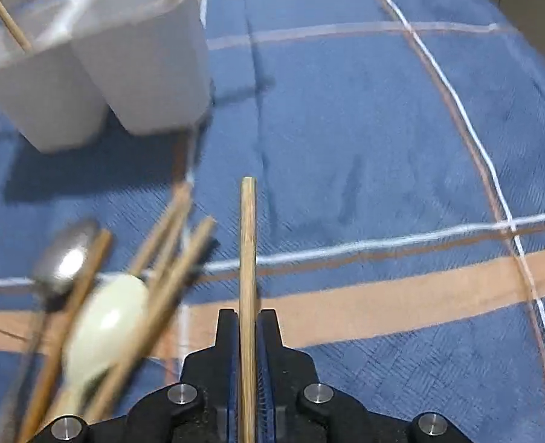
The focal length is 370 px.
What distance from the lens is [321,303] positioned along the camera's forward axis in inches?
6.79

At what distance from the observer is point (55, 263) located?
0.619 ft

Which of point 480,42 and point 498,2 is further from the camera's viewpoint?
point 498,2

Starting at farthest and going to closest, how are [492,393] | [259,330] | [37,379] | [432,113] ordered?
[432,113] → [37,379] → [492,393] → [259,330]

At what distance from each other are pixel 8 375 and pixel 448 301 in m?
0.244

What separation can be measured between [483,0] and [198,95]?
347 millimetres

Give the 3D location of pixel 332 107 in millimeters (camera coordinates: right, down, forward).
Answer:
(40, -76, 238)

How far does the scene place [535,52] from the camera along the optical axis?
260mm

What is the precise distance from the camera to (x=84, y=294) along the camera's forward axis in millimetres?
182

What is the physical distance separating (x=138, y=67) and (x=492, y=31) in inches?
12.59

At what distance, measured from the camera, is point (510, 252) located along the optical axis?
17.3cm

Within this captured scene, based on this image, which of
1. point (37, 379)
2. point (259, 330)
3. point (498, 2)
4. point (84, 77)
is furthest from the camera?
point (498, 2)

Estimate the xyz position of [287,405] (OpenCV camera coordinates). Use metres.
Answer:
(0.004, 0.041, 0.077)

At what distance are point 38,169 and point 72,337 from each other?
14.4 centimetres

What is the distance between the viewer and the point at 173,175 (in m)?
0.221

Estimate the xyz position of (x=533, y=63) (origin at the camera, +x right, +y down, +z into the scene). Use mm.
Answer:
(239, -141, 252)

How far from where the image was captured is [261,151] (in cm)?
22.3

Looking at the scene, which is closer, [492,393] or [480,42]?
[492,393]

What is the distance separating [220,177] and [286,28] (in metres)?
0.168

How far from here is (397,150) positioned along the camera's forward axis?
8.43 inches

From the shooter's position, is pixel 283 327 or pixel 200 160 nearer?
pixel 283 327

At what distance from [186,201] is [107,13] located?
13.8 cm

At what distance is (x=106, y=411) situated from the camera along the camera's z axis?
146 millimetres
